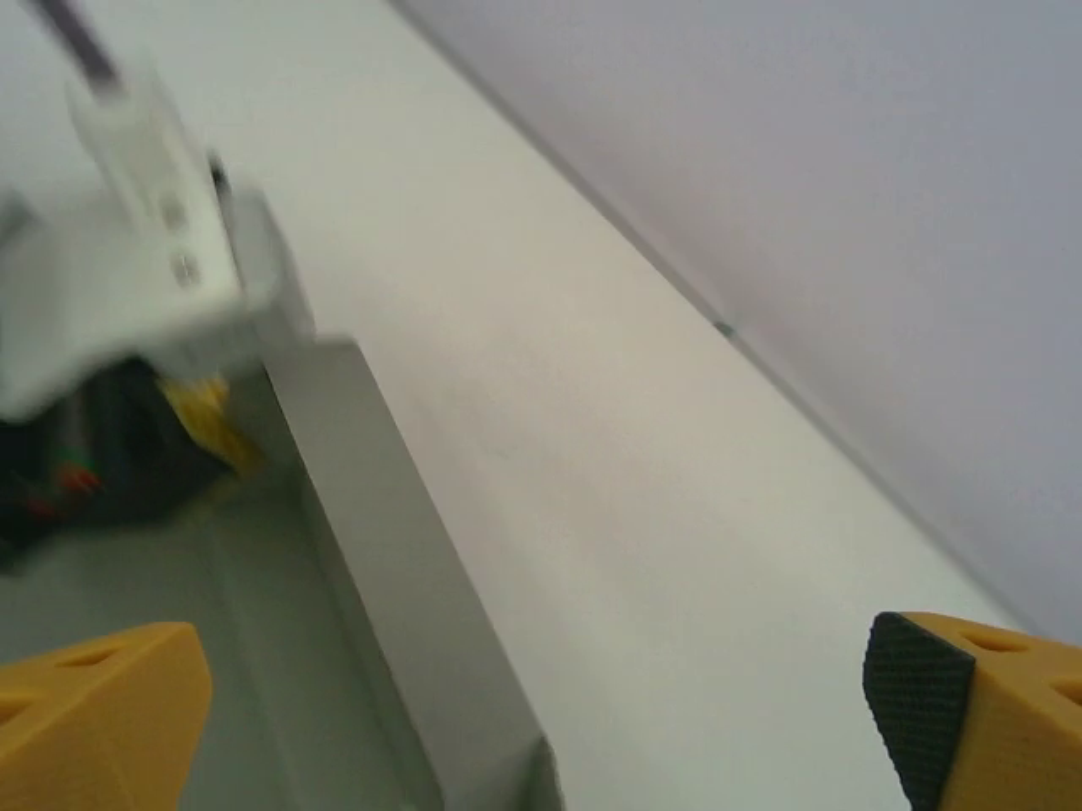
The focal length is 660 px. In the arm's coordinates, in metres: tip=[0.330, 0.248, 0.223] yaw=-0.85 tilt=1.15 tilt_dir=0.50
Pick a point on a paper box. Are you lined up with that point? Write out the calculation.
Paper box: at (364, 541)
Going straight down, the gripper lands at: (309, 798)
Error right in the image ≈ -0.013 m (as if seen from straight overhead; perspective puts the point's pixel right of the landing spot)
Error up in the image ≈ 0.055 m
Image right, in the arm's axes = (cos(yaw), sin(yaw)) = (cos(-0.85), sin(-0.85)) = (0.660, -0.751)
Image up, in the arm's axes = (-sin(yaw), cos(yaw)) = (0.751, 0.660)
Move = error right * image right + error up * image up = -0.013 * (0.660, -0.751) + 0.055 * (0.751, 0.660) = (0.033, 0.046) m
New position = tip + move = (0.330, 0.248) + (0.033, 0.046) = (0.363, 0.294) m
Distance to move = sqrt(0.033^2 + 0.046^2) = 0.057 m
Lined up (within 0.02 m)? 0.057 >= 0.02, so no
